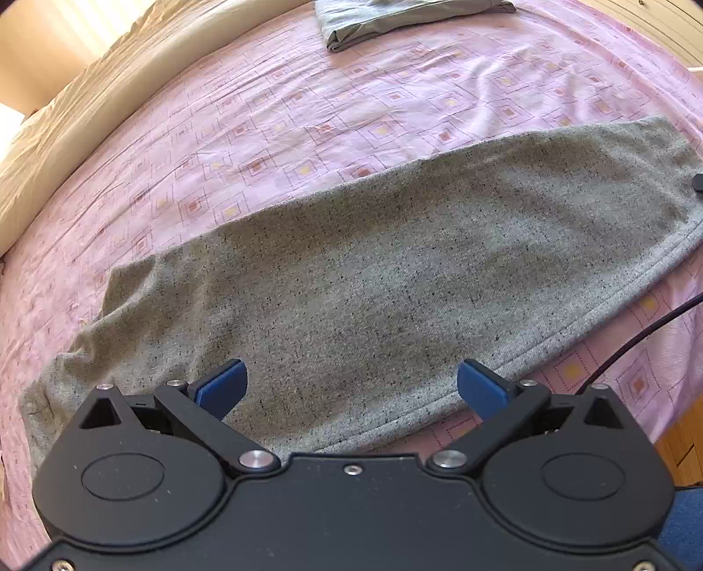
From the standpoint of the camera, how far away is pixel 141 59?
52.3 cm

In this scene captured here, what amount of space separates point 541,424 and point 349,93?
0.36m

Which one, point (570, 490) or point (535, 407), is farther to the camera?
point (535, 407)

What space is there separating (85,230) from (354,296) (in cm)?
46.6

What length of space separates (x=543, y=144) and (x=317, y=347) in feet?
0.79

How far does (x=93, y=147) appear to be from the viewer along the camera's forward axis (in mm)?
511

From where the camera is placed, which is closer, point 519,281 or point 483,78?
point 519,281

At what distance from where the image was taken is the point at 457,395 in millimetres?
185

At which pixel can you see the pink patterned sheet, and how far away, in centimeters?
[264, 132], 33.7 centimeters

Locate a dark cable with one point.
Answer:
[634,340]

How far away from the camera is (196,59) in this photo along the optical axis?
50.8 cm

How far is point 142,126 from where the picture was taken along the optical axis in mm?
464

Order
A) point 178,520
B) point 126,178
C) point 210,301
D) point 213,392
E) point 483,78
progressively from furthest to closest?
point 126,178
point 483,78
point 210,301
point 213,392
point 178,520

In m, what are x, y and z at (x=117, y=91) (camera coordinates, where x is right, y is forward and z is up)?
(-0.520, 0.480, 0.431)

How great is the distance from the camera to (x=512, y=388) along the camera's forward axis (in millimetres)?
92

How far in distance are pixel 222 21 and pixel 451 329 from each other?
2.404 feet

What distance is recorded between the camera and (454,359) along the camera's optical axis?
19.3cm

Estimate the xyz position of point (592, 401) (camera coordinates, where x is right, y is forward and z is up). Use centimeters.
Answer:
(6.7, 7.1, -3.2)

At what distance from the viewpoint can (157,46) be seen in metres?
0.53
